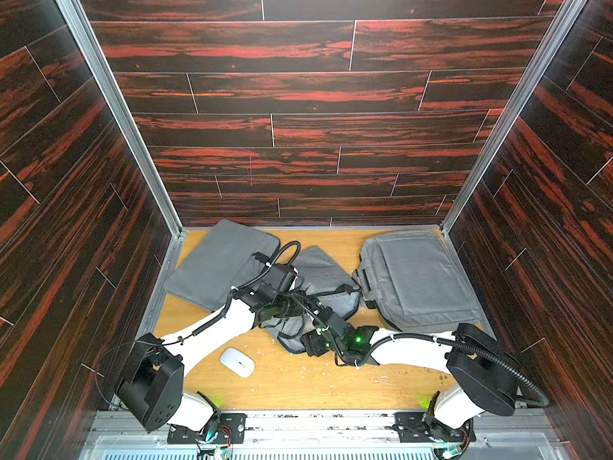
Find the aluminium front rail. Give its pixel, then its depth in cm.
(366, 429), 76.1 cm
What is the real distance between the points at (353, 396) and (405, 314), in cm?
29.5
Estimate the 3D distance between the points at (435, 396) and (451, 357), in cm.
29.3
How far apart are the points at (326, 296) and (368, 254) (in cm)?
32.5
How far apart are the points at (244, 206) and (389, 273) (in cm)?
60.8
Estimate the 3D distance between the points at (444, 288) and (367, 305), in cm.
26.3
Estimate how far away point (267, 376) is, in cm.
84.5
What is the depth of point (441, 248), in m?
1.06
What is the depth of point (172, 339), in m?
0.47
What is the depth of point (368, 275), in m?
1.02
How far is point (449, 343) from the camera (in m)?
0.48
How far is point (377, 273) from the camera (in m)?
1.01
